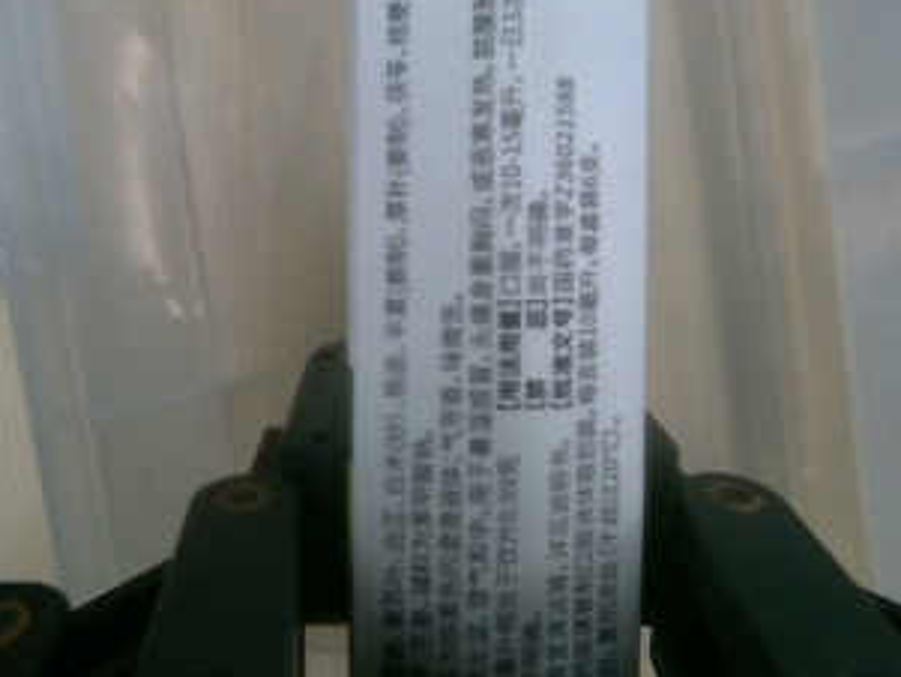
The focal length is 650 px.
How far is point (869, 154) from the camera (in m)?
0.212
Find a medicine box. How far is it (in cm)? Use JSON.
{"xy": [498, 289], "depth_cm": 6.6}
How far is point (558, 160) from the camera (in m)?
0.066
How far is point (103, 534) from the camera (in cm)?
20.9
